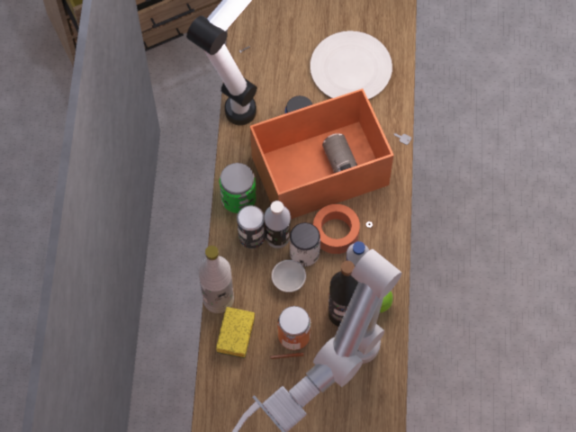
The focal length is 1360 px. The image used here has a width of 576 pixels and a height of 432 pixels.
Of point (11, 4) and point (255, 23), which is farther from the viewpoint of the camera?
point (11, 4)

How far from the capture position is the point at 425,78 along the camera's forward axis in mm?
4651

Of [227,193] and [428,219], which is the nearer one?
[227,193]

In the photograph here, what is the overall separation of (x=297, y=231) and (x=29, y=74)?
171.4cm

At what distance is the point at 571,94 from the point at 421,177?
23.78 inches

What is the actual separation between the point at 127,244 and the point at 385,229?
878mm

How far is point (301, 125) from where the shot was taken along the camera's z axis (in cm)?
345.0

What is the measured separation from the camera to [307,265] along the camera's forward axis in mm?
3384

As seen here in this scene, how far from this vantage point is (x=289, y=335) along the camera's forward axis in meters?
3.211

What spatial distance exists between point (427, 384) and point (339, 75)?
111.6cm

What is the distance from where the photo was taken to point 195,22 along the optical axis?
10.035 ft

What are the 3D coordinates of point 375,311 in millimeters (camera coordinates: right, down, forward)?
(196, 214, 3053)

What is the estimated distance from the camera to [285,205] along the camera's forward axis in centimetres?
335.5

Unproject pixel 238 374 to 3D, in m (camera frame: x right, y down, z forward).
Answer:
(-0.118, 0.381, 3.275)

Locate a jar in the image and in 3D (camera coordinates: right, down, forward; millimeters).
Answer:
(338, 153), at (128, -158, 3445)

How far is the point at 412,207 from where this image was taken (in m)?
4.454

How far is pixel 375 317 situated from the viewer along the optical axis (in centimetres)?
308.4
